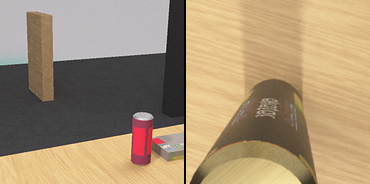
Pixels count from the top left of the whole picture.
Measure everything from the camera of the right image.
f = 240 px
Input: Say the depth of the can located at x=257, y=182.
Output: It's 9.5 cm away.
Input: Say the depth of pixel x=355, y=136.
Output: It's 23.2 cm away.
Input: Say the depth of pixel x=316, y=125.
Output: It's 23.1 cm away.
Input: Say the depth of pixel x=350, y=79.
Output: It's 21.9 cm away.
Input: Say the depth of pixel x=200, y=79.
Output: It's 22.5 cm away.
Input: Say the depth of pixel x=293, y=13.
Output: It's 20.7 cm away.
